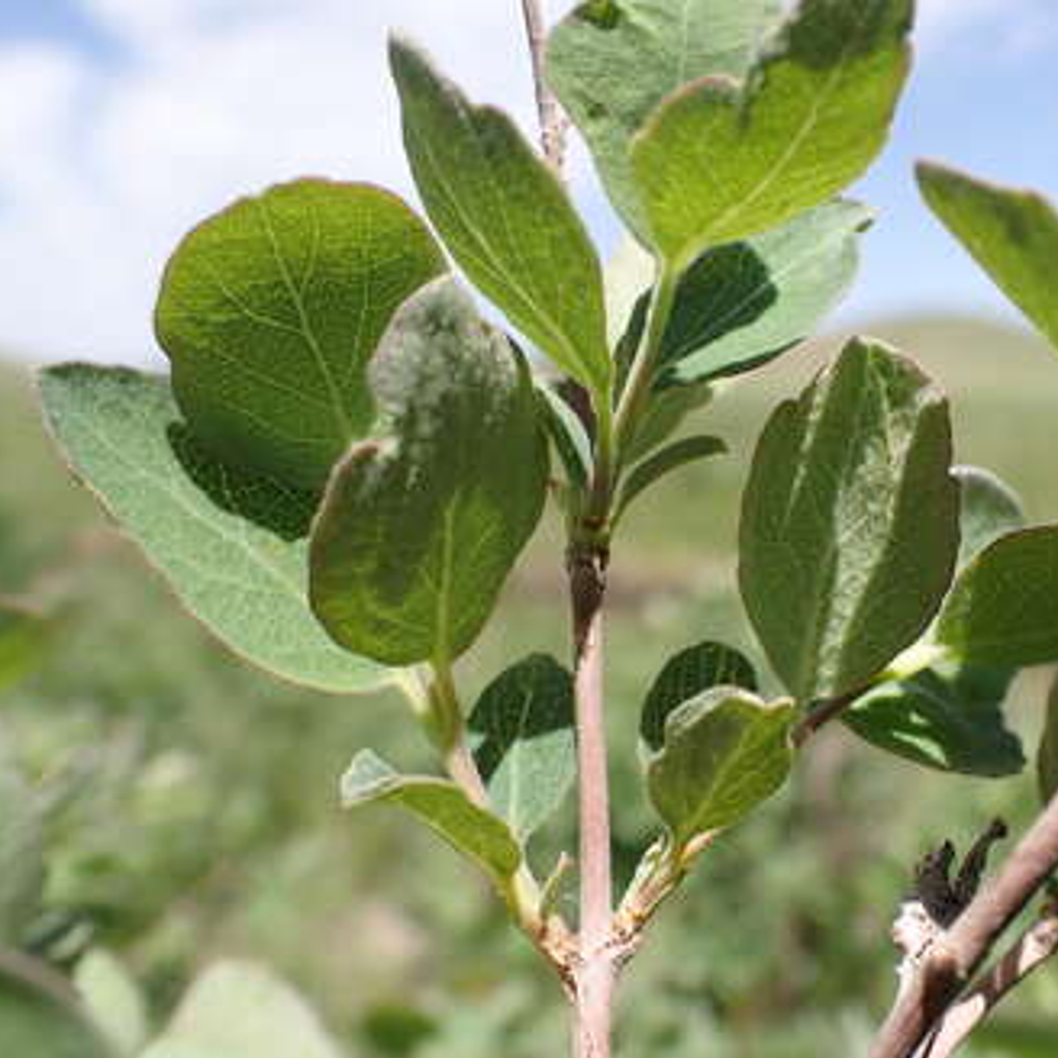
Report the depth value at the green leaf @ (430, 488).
Roughly 14 centimeters
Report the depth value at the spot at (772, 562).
Roughly 16 centimeters
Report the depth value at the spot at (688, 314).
Roughly 16 centimeters
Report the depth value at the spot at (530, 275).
Roughly 15 centimeters
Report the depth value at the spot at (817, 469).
Roughly 15 centimeters
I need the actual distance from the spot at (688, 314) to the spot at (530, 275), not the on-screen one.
Roughly 2 centimeters
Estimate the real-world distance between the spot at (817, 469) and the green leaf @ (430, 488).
Roughly 3 centimeters
